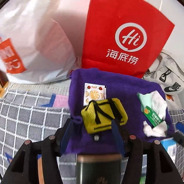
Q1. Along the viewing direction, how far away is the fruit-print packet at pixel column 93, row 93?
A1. 9.2 inches

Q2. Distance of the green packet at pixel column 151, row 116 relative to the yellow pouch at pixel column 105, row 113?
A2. 6.3 inches

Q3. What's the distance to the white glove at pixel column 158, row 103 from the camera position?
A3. 8.6 inches

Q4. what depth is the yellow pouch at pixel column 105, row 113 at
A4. 7.7 inches

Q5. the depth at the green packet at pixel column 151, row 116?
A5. 8.6 inches

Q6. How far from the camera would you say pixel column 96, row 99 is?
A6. 8.9 inches

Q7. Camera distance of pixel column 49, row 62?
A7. 6.5 inches

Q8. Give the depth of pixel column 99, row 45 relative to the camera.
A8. 8.0 inches

